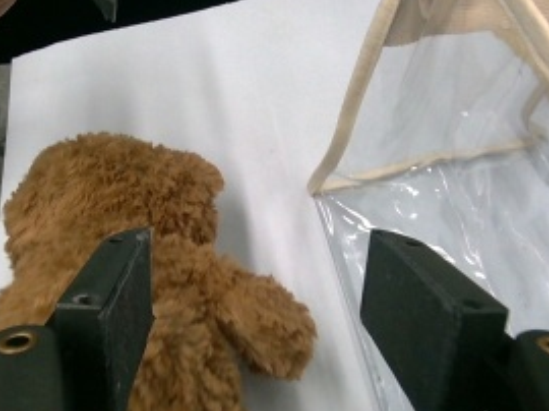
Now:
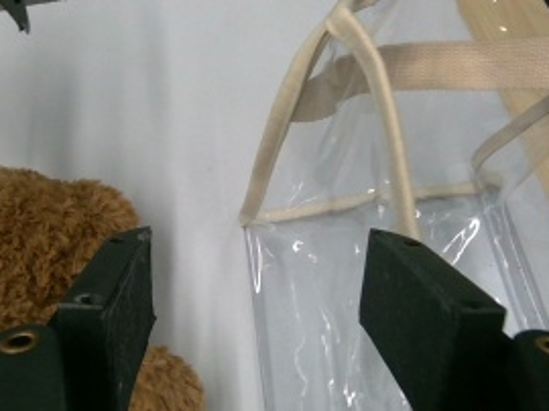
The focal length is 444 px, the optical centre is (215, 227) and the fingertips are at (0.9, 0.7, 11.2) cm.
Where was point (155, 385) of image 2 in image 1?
[274, 303]
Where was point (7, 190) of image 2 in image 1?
[115, 141]
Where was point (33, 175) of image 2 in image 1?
[131, 137]
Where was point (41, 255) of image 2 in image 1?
[154, 193]
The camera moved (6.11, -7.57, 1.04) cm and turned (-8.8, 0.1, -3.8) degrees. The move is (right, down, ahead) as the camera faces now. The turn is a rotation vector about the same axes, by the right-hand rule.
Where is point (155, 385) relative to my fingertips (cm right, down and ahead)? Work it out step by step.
Match in image 1: (274, 303)
Lens distortion: small
Corrected for the turn = (274, 303) rotated by (8.8, -0.1, 3.8) degrees = (269, 238)
Parallax in y = 238 − 385 = -147 px
Pixels from centre = 238 − 227 = 11 px
Depth = (focal length × move down − pixels from centre × move ahead) ÷ parallax = (444 × (-7.57) − 11 × 1.04) ÷ (-147) = (-3361.08 − 11.44) ÷ (-147) = -3372.52 ÷ (-147) = 22.9 cm
Right of the camera = (x − centre x) × depth ÷ focal length = (155 − 215) × 22.9 ÷ 444 = -3.1 cm
Down from the camera = (y − centre y) × depth ÷ focal length = (385 − 227) × 22.9 ÷ 444 = 8.1 cm
Offset = (right, down, depth) − fingertips = (-3.1, 8.1, 22.9) − (0.9, 0.7, 11.2) = (-4.0, 7.4, 11.7) cm
Would the fingertips close on that exact spot? no
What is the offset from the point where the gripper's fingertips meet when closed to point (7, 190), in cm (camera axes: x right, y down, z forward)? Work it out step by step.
Match in image 1: (115, 141)
Lens distortion: small
Corrected for the turn = (115, 141) rotated by (8.8, -0.1, 3.8) degrees = (118, 61)
Parallax in y = 61 − 190 = -129 px
Pixels from centre = 61 − 227 = -166 px
Depth = (focal length × move down − pixels from centre × move ahead) ÷ parallax = (444 × (-7.57) − (-166) × 1.04) ÷ (-129) = (-3361.08 − (-172.64)) ÷ (-129) = -3188.44 ÷ (-129) = 24.7 cm
Right of the camera = (x − centre x) × depth ÷ focal length = (7 − 215) × 24.7 ÷ 444 = -11.6 cm
Down from the camera = (y − centre y) × depth ÷ focal length = (190 − 227) × 24.7 ÷ 444 = -2.1 cm
Offset = (right, down, depth) − fingertips = (-11.6, -2.1, 24.7) − (0.9, 0.7, 11.2) = (-12.5, -2.8, 13.5) cm
Would the fingertips close on that exact spot? no
